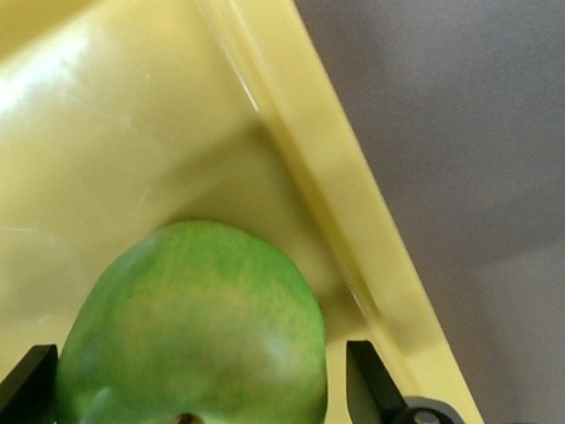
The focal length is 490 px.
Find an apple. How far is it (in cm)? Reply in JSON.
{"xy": [191, 368], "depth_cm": 11.5}
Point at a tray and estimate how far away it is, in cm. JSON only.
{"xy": [100, 74], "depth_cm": 15.1}
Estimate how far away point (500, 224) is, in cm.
16.4
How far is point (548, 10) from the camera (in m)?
0.14
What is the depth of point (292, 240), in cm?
17.0
